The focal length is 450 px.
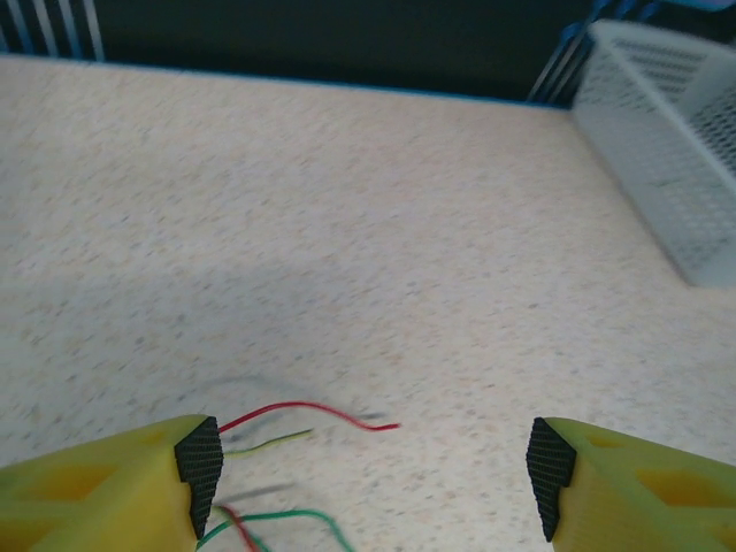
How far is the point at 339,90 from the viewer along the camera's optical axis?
18.69 inches

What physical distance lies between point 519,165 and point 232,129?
0.983 feet

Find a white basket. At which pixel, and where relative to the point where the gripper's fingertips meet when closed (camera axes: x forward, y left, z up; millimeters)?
[656,151], offset (356, -291, 160)

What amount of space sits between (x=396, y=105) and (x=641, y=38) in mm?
318

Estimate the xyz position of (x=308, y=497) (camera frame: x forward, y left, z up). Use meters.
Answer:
(0.246, 0.033, -0.123)

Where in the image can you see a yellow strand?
(270, 442)

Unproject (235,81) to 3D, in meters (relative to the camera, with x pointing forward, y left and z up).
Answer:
(0.437, 0.130, 0.191)

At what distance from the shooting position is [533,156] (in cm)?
50.4

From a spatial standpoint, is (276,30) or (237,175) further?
(276,30)

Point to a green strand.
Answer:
(299, 513)

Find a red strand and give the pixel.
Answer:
[307,404]

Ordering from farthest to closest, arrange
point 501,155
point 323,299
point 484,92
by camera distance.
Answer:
1. point 484,92
2. point 501,155
3. point 323,299

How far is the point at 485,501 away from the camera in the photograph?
0.27 m

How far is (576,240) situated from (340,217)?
0.782ft

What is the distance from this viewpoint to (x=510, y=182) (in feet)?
1.52

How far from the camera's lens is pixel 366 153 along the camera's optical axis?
0.43 meters

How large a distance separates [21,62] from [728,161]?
2.592 feet

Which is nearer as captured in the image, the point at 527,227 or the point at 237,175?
the point at 237,175

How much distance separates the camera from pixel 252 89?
436 mm

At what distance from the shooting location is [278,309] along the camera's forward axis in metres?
0.31

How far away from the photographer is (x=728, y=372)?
15.45 inches
